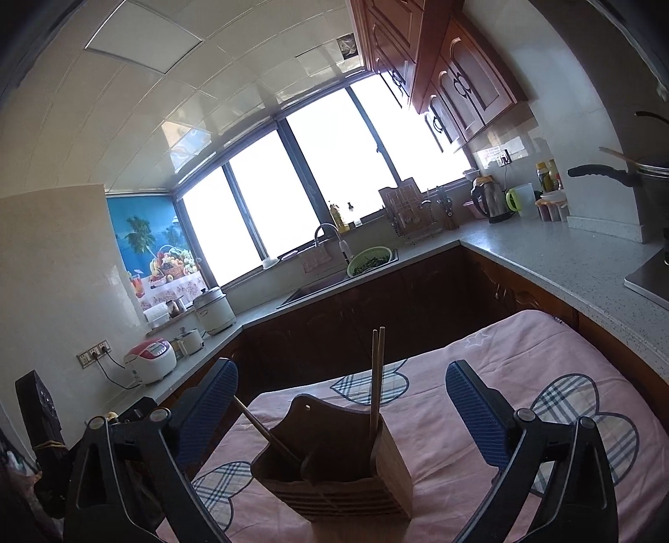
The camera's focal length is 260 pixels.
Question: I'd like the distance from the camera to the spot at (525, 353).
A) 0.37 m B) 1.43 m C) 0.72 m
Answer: A

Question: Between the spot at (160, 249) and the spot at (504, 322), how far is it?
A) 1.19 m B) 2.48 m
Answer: B

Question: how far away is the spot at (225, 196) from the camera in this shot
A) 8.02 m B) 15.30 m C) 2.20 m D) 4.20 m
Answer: C

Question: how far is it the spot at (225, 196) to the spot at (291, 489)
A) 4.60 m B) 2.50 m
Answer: B

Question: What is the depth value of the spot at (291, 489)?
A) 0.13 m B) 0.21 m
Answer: B

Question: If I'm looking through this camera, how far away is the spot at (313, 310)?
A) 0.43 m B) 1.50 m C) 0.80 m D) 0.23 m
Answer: B

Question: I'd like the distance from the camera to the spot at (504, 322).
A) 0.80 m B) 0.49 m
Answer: B

